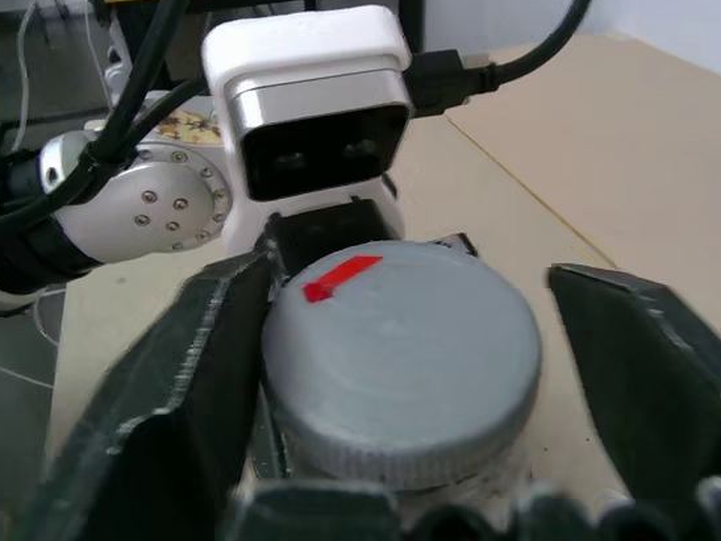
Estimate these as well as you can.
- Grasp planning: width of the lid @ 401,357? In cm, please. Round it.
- Probably around 5 centimeters.
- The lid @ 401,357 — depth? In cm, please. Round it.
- It's about 8 centimeters away.
